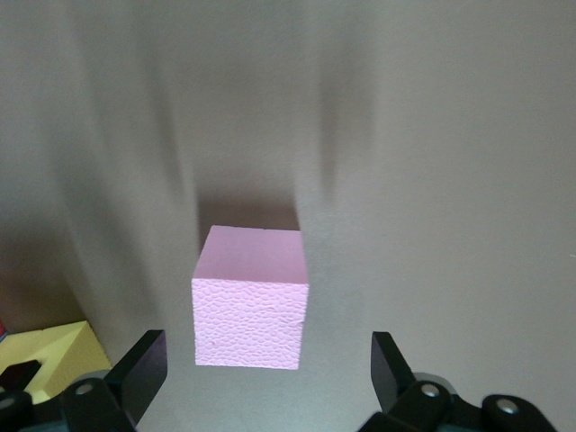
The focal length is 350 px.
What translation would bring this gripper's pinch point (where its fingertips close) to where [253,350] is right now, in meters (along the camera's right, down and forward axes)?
(-0.011, 0.012, 0.033)

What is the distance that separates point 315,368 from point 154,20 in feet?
0.875

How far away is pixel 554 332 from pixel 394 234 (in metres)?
0.168

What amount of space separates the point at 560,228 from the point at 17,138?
1.168ft

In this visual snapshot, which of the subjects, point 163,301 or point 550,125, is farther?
point 163,301

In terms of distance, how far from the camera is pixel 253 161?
0.216 meters

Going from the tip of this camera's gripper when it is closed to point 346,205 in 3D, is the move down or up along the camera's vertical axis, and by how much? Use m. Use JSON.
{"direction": "up", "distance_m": 0.072}

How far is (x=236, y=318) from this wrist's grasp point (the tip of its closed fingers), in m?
0.032

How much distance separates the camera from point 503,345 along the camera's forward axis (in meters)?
0.282

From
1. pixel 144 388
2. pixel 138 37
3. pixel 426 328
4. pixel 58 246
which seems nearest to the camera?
pixel 144 388

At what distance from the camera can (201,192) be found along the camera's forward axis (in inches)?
8.76

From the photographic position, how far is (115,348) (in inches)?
10.73

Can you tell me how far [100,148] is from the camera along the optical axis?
0.209m

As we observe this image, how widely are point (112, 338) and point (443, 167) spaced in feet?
0.887

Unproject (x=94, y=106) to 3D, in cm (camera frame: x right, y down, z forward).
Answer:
(-11.3, -6.5, 20.0)

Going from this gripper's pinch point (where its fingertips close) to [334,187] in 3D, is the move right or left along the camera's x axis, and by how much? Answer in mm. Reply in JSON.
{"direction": "right", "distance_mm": 38}

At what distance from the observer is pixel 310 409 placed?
1.000ft

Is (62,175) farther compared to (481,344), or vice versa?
(481,344)

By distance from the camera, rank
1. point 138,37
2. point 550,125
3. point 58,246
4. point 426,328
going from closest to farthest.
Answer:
point 138,37, point 550,125, point 58,246, point 426,328

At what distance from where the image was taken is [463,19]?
0.617 ft

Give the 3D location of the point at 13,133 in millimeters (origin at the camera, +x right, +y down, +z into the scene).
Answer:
(-164, -51, 204)

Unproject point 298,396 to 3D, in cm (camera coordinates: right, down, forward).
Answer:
(0.6, 15.2, 29.8)

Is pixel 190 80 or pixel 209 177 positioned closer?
pixel 190 80

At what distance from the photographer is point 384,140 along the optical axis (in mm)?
213

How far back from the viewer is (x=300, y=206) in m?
0.229

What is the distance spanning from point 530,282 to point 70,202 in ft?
1.075

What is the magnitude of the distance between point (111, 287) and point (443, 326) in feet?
0.828
